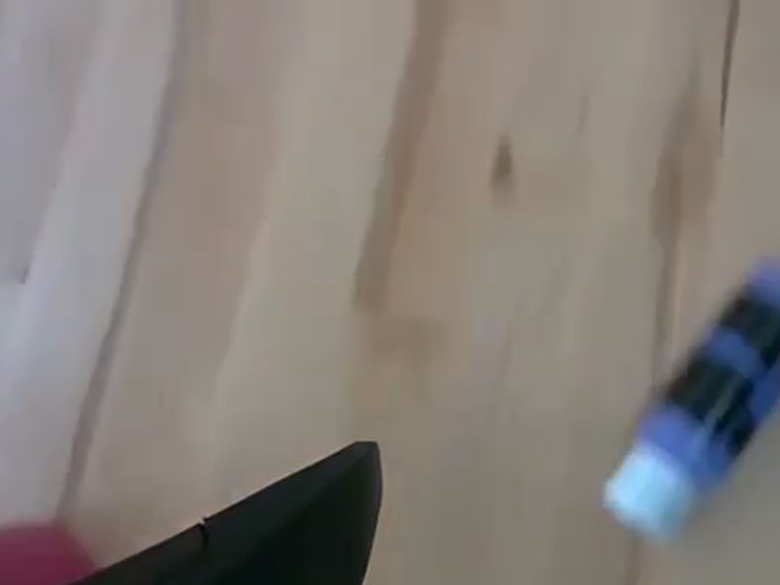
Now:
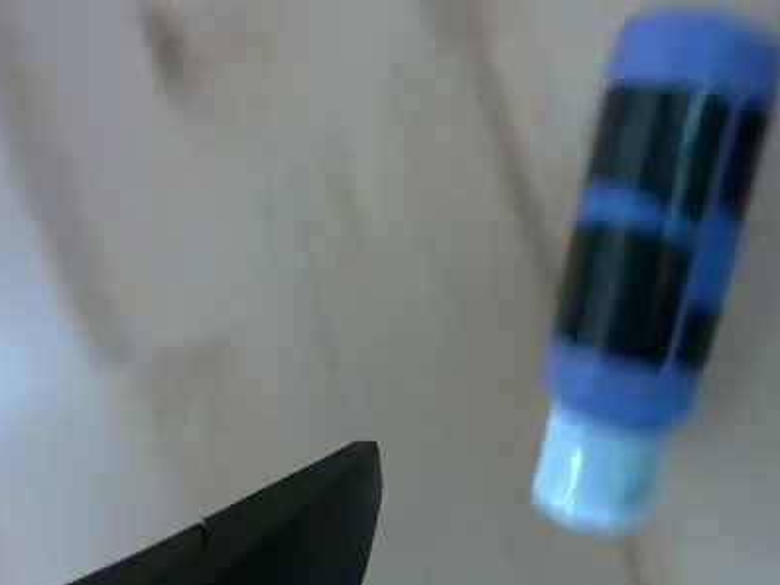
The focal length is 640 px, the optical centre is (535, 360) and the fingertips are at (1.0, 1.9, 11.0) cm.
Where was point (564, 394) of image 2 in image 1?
[651, 433]
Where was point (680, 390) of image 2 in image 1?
[721, 461]
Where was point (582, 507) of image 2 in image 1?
[637, 506]
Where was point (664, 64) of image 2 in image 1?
[773, 293]
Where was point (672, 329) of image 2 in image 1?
[730, 422]
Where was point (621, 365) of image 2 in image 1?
[695, 426]
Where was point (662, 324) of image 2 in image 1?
[726, 416]
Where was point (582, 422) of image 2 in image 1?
[655, 454]
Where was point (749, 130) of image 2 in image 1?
out of view
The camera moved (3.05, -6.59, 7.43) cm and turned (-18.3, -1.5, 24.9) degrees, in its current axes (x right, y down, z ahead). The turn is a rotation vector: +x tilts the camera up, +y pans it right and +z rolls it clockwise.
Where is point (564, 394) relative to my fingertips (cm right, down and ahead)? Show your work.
Match in image 1: (651, 433)
Lens distortion: small
Corrected for the turn = (651, 433) rotated by (18.3, 1.5, -24.9) degrees = (647, 171)
Parallax in y = 171 - 394 = -223 px
Pixels from centre = 171 - 360 = -189 px
Depth = (focal length × move down - pixels from centre × move ahead) / parallax = (640 × (-6.59) - (-189) × 7.43) / (-223) = (-4217.6 - (-1404.27)) / (-223) = -2813.33 / (-223) = 12.6 cm
Right of the camera = (x - centre x) × depth / focal length = (564 - 535) × 12.6 / 640 = 0.6 cm
Down from the camera = (y - centre y) × depth / focal length = (394 - 360) × 12.6 / 640 = 0.7 cm
Offset = (right, down, depth) - fingertips = (0.6, 0.7, 12.6) - (1.0, 1.9, 11.0) = (-0.4, -1.2, 1.6) cm
Between the fingers? no
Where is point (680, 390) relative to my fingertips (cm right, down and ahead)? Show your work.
Match in image 1: (721, 461)
Lens distortion: small
Corrected for the turn = (721, 461) rotated by (18.3, 1.5, -24.9) degrees = (724, 166)
Parallax in y = 166 - 390 = -224 px
Pixels from centre = 166 - 360 = -194 px
Depth = (focal length × move down - pixels from centre × move ahead) / parallax = (640 × (-6.59) - (-194) × 7.43) / (-224) = (-4217.6 - (-1441.42)) / (-224) = -2776.18 / (-224) = 12.4 cm
Right of the camera = (x - centre x) × depth / focal length = (680 - 535) × 12.4 / 640 = 2.8 cm
Down from the camera = (y - centre y) × depth / focal length = (390 - 360) × 12.4 / 640 = 0.6 cm
Offset = (right, down, depth) - fingertips = (2.8, 0.6, 12.4) - (1.0, 1.9, 11.0) = (1.8, -1.3, 1.4) cm
Between the fingers? no
